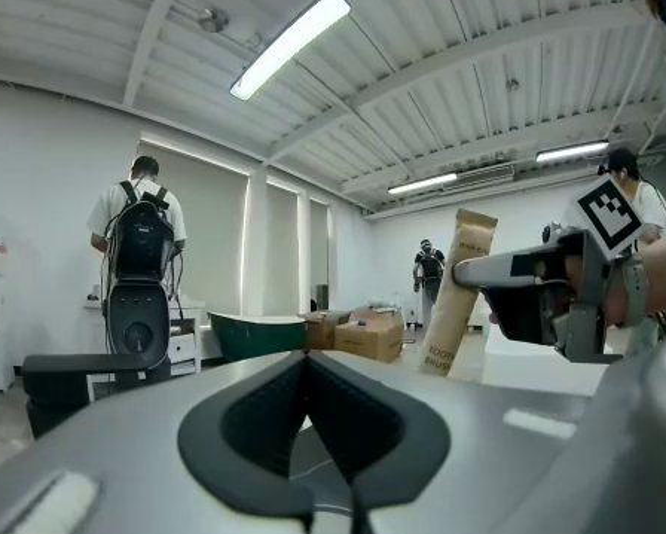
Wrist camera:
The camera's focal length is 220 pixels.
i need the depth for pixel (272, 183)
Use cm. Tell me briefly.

Roughly 322 cm from the viewpoint.

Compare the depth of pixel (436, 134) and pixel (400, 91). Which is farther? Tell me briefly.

That would be pixel (436, 134).

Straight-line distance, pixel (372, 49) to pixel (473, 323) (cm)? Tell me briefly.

Looks like 432 cm.

